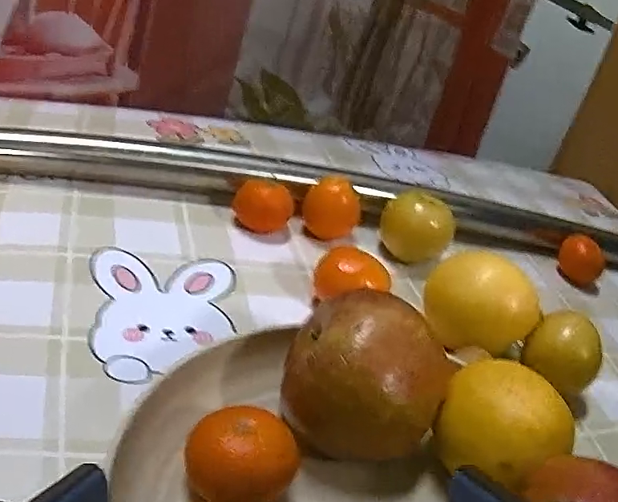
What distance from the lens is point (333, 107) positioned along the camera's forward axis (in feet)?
2.362

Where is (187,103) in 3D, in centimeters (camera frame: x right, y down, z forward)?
(-13.6, -17.1, 65.7)

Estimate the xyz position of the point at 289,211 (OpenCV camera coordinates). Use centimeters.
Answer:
(-1.1, -2.2, 33.7)

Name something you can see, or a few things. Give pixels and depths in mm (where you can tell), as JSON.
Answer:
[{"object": "yellow citrus", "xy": [504, 423], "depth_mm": 192}, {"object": "mandarin", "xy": [242, 459], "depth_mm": 169}, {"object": "big russet apple", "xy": [365, 374], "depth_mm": 192}, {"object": "red apple", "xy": [599, 492]}, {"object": "plate", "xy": [144, 431], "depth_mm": 179}]

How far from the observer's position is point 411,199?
349mm

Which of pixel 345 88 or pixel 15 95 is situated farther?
pixel 345 88

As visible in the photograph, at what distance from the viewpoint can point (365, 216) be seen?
15.30 inches

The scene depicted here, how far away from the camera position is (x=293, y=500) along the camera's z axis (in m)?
0.191

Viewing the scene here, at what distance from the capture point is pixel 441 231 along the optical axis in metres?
0.343

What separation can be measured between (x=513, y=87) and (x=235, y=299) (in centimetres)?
93.7

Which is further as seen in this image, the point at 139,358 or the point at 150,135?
the point at 150,135

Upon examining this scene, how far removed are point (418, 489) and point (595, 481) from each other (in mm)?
77

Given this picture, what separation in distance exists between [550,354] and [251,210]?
0.576ft

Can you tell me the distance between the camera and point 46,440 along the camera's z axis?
0.603 ft

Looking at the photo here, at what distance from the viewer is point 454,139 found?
807mm

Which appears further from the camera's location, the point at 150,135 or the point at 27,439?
the point at 150,135

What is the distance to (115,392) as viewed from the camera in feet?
0.696

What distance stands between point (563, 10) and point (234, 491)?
1.021m
